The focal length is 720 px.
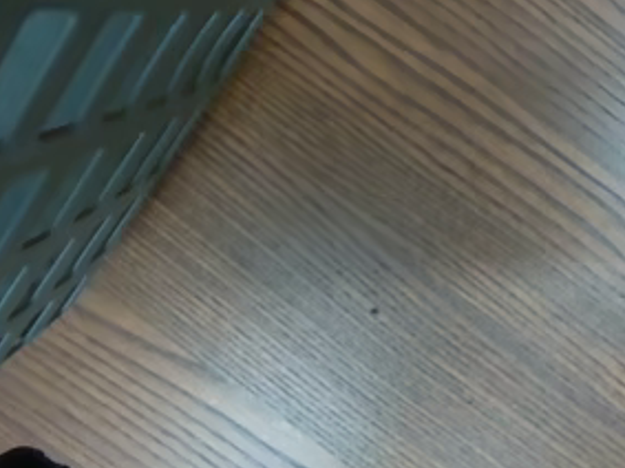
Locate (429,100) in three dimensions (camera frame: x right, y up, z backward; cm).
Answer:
(4.3, 4.9, -25.9)

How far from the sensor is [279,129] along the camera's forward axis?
0.278 m

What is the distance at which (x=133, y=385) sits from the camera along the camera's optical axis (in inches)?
12.74

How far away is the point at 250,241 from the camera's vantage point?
0.292m

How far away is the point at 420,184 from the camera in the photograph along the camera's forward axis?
268mm

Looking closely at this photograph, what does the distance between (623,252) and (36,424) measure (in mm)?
268

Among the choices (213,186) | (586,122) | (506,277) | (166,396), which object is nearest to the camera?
(586,122)

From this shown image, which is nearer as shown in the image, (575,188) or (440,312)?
(575,188)

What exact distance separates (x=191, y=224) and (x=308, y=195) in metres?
0.051

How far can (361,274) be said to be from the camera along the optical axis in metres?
0.283

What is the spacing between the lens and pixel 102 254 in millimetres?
282

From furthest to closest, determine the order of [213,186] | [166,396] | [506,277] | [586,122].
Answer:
[166,396], [213,186], [506,277], [586,122]

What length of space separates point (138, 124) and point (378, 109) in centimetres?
9.5

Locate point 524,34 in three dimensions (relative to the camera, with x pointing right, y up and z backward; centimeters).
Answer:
(7.4, 7.0, -24.4)

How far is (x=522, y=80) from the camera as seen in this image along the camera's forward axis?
9.78 inches

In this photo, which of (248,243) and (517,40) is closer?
(517,40)

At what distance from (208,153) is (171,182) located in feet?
0.067

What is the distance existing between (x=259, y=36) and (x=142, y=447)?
0.613 ft

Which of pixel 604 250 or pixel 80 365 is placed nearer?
pixel 604 250

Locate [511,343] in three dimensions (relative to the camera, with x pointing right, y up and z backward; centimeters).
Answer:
(7.8, -4.3, -27.2)

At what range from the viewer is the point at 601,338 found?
262mm

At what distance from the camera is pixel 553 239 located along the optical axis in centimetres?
25.8

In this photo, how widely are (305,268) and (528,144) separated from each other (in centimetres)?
9.9
